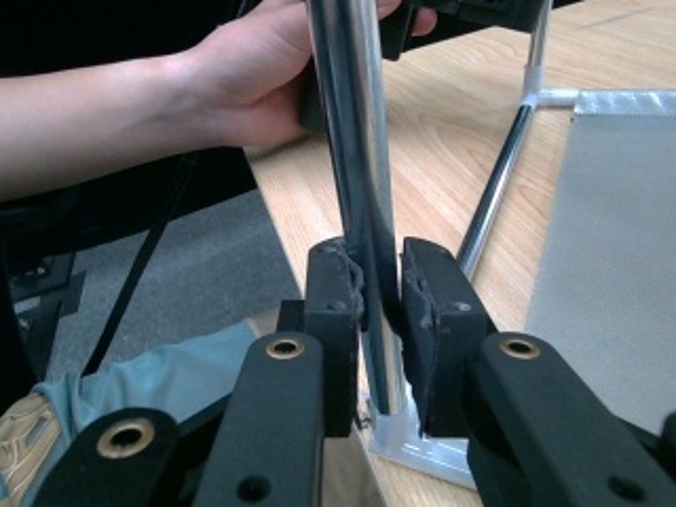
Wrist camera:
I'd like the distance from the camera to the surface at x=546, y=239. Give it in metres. 0.207
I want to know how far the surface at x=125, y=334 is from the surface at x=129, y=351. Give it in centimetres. 6.3
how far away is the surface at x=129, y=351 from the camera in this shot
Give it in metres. 1.096
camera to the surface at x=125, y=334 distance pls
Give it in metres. 1.141
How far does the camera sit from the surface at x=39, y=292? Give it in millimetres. 1281
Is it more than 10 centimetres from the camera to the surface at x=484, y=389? Nope
